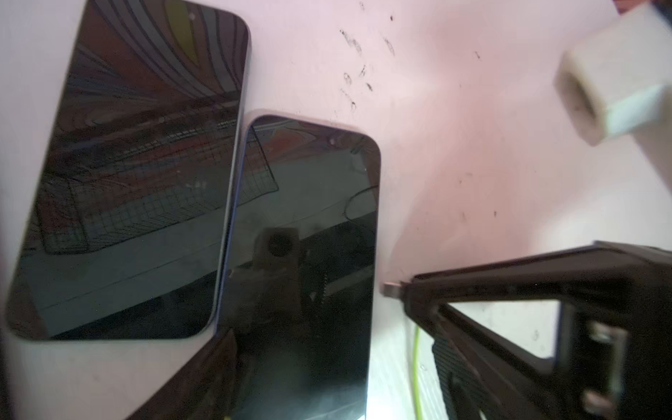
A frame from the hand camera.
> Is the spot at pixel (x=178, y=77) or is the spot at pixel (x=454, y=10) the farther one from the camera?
The spot at pixel (x=454, y=10).
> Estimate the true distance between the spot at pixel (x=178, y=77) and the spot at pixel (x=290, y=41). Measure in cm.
About 6.5 cm.
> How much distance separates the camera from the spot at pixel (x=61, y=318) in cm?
About 9.0 cm.
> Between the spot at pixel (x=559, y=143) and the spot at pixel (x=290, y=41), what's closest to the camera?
The spot at pixel (x=290, y=41).
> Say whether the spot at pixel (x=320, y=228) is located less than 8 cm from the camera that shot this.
No.
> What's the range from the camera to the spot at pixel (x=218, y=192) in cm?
About 11.1 cm.
